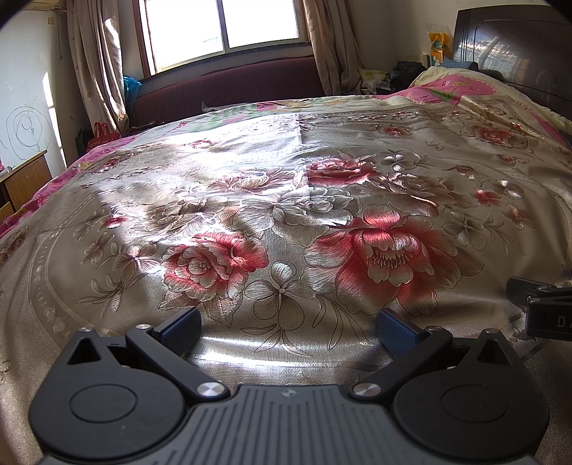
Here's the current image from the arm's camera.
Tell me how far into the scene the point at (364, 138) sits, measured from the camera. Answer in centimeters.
41.2 centimeters.
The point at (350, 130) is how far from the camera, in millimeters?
472 millimeters.
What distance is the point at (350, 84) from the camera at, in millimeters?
1576 millimeters.
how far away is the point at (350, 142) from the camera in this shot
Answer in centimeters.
39.1 centimeters.
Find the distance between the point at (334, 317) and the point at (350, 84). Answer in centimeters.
190.5 centimeters.
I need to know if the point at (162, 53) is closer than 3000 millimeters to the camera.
Yes.
